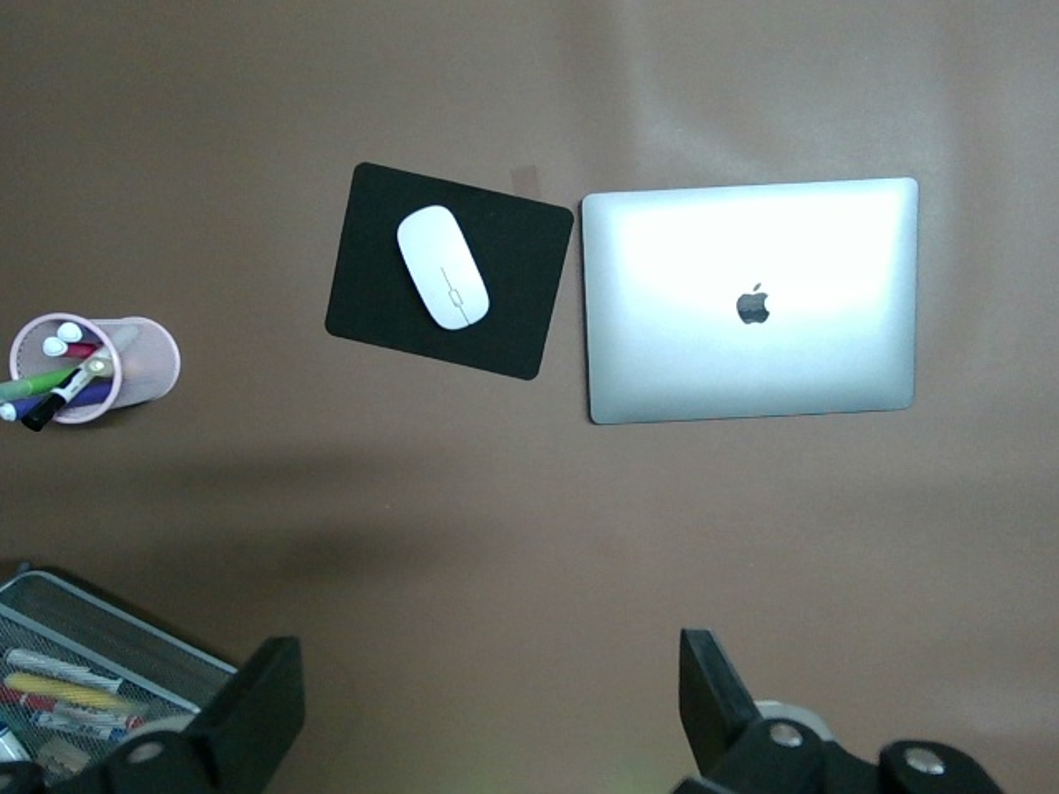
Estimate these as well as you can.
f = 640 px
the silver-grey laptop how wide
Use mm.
209
